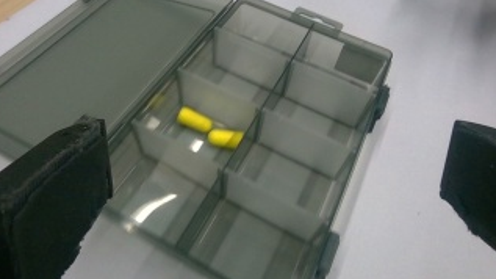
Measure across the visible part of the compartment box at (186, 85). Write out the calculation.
Real size ≈ 18.3 cm
Edge pixels: (113, 218), (233, 2)
Size in the image = √((233 - 113)² + (218 - 2)²) = 247 px
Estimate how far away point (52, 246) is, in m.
0.063
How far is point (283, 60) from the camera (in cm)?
24.6
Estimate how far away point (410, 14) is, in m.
0.353
